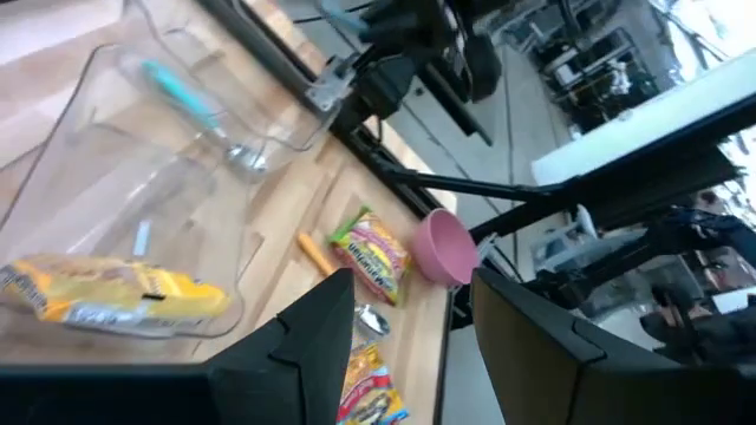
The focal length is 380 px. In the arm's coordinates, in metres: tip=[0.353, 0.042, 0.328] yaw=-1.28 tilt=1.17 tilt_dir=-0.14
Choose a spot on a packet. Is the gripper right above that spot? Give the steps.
Packet: at (112, 291)
Where the gripper would land: (100, 422)
Offset right in the picture ≈ -0.045 m (as if seen from straight overhead; perspective puts the point's pixel right of the landing spot)
Offset up in the picture ≈ 0.059 m
Picture right, in the arm's axes = (cos(yaw), sin(yaw)) = (cos(-1.28), sin(-1.28)) = (0.287, -0.958)
Picture up, in the arm's axes = (-sin(yaw), cos(yaw)) = (0.958, 0.287)
Move = offset right · picture right + offset up · picture up = -0.045 · (0.287, -0.958) + 0.059 · (0.958, 0.287) = (0.044, 0.060) m
Goal = tip + move = (0.353, 0.042) + (0.044, 0.060) = (0.397, 0.102) m
Length of the move = √(0.044² + 0.060²) = 0.074 m
Lined up (within 0.02 m)? 0.074 ≥ 0.02, so no
